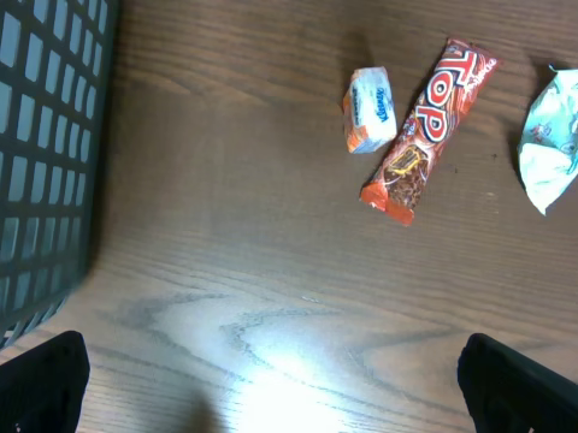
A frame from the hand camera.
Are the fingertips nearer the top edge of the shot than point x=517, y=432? Yes.
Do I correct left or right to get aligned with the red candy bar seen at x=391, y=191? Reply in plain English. Relative to my fingers, the red candy bar seen at x=391, y=191 is on my right.
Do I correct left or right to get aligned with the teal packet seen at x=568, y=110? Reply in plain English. Relative to my fingers, the teal packet seen at x=568, y=110 is on my right.
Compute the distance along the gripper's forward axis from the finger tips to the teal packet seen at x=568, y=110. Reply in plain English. Ignoring sideways offset, the teal packet seen at x=568, y=110 is ahead of the fingertips along the gripper's pointing direction by 25.4 centimetres.
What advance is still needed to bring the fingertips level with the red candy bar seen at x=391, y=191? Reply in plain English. Along the gripper's pointing direction, the red candy bar seen at x=391, y=191 lies ahead of the fingertips by 24.5 centimetres.
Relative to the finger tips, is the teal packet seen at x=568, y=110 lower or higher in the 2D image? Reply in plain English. In the 2D image, the teal packet seen at x=568, y=110 appears higher than the finger tips.
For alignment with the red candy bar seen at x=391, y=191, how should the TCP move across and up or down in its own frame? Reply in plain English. The in-plane displacement from the gripper axis to the red candy bar seen at x=391, y=191 amounts to 10.5 centimetres to the right and 5.7 centimetres down.
